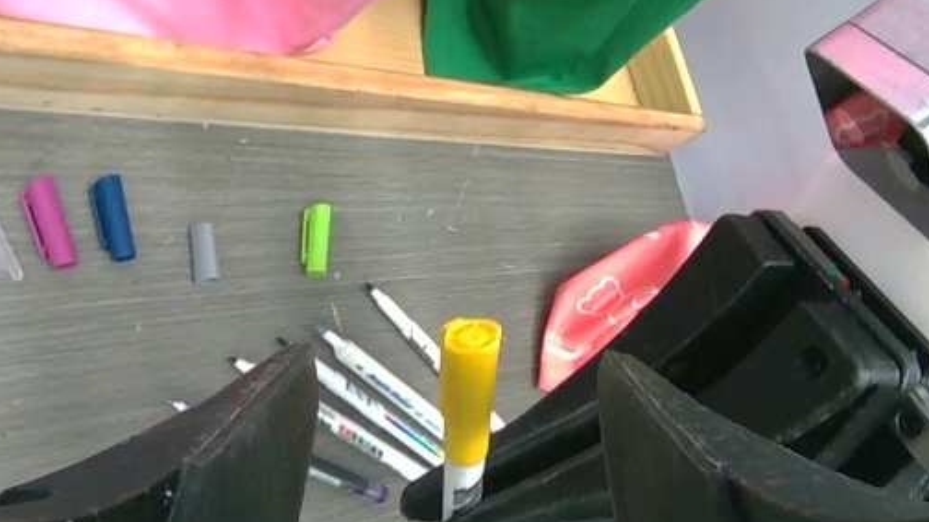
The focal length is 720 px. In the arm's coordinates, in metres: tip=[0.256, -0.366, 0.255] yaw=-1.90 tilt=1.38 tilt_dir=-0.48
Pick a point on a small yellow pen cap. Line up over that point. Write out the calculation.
Small yellow pen cap: pixel (472, 344)
Spot straight below the gripper: (451, 367)
Error right in the picture ≈ 0.003 m
Error up in the picture ≈ 0.005 m
Picture right, in the arm's axes = (cos(yaw), sin(yaw)) = (cos(-1.90), sin(-1.90)) = (-0.323, -0.946)
Picture up, in the arm's axes = (-sin(yaw), cos(yaw)) = (0.946, -0.323)
Move = error right × picture right + error up × picture up = 0.003 × (-0.323, -0.946) + 0.005 × (0.946, -0.323) = (0.004, -0.004) m
Target = tip + move = (0.256, -0.366) + (0.004, -0.004) = (0.260, -0.370) m
Length of the move = √(0.004² + (-0.004)²) = 0.006 m
Lined up before moving (within 0.02 m)? 0.006 < 0.02, so yes
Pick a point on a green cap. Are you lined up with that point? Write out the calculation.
Green cap: pixel (316, 216)
Spot straight below the gripper: (451, 367)
Error right in the picture ≈ 0.064 m (measured in the arm's xy plane; from this camera angle, the point appears left of the landing spot)
Error up in the picture ≈ 0.159 m
Picture right, in the arm's axes = (cos(yaw), sin(yaw)) = (cos(-1.90), sin(-1.90)) = (-0.323, -0.946)
Picture up, in the arm's axes = (-sin(yaw), cos(yaw)) = (0.946, -0.323)
Move = error right × picture right + error up × picture up = 0.064 × (-0.323, -0.946) + 0.159 × (0.946, -0.323) = (0.130, -0.112) m
Target = tip + move = (0.256, -0.366) + (0.130, -0.112) = (0.386, -0.478) m
Length of the move = √(0.130² + (-0.112)²) = 0.172 m
Lined up (within 0.02 m)? 0.172 ≥ 0.02, so no
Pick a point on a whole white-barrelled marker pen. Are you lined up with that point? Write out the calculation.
Whole white-barrelled marker pen: pixel (375, 373)
Spot straight below the gripper: (451, 367)
Error right in the picture ≈ 0.110 m (measured in the arm's xy plane; from this camera angle, the point appears left of the landing spot)
Error up in the picture ≈ 0.078 m
Picture right, in the arm's axes = (cos(yaw), sin(yaw)) = (cos(-1.90), sin(-1.90)) = (-0.323, -0.946)
Picture up, in the arm's axes = (-sin(yaw), cos(yaw)) = (0.946, -0.323)
Move = error right × picture right + error up × picture up = 0.110 × (-0.323, -0.946) + 0.078 × (0.946, -0.323) = (0.038, -0.129) m
Target = tip + move = (0.256, -0.366) + (0.038, -0.129) = (0.294, -0.495) m
Length of the move = √(0.038² + (-0.129)²) = 0.134 m
Lined up (within 0.02 m)? 0.134 ≥ 0.02, so no
